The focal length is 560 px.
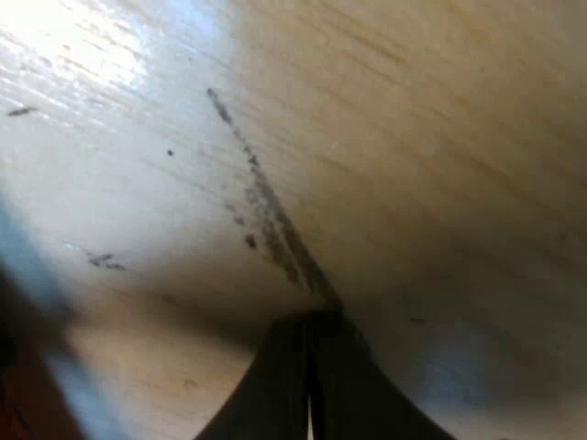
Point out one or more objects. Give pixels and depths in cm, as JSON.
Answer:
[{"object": "dark scratch", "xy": [266, 220], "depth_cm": 10.6}]

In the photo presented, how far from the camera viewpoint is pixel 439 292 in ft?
0.370

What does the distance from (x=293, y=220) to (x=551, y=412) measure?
74 mm

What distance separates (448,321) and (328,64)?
58mm

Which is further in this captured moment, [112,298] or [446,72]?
[112,298]

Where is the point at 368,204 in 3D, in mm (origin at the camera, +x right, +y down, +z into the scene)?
(12, -5, 104)

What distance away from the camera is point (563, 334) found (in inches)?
4.59

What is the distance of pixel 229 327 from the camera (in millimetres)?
118

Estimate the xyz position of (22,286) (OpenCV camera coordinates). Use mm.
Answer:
(-57, 11, 115)

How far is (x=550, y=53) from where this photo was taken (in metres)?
0.091

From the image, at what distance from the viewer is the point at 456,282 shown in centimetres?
11.2

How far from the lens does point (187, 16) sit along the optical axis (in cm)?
9.0

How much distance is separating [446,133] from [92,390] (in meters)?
0.094

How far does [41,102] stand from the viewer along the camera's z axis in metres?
0.097

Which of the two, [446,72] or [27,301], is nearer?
[446,72]

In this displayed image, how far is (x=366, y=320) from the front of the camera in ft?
0.382

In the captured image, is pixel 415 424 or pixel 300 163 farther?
pixel 300 163

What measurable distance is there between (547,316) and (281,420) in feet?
0.218
